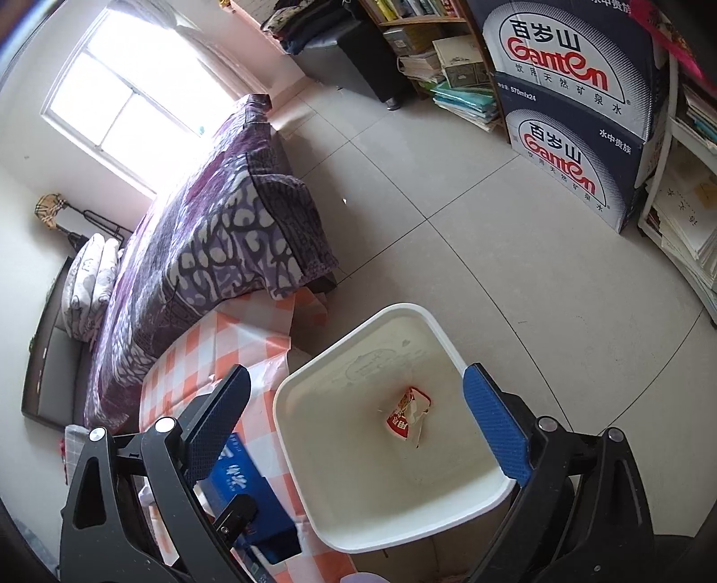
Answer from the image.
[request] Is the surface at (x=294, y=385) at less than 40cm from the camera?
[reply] yep
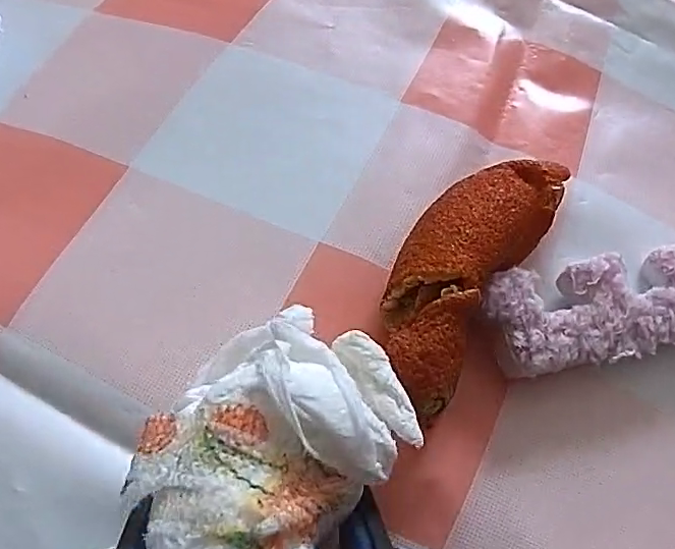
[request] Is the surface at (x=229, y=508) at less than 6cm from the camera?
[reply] nope
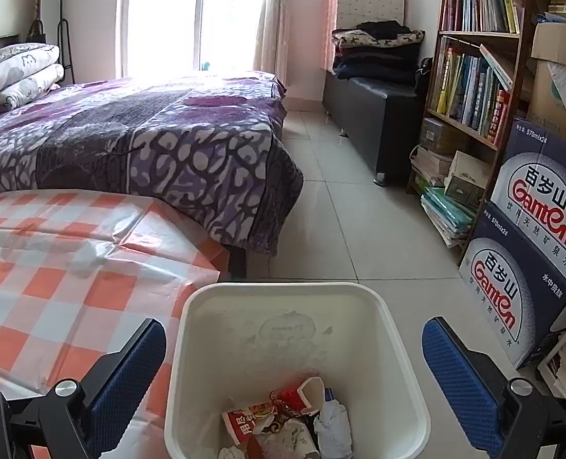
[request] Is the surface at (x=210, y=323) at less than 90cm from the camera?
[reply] yep
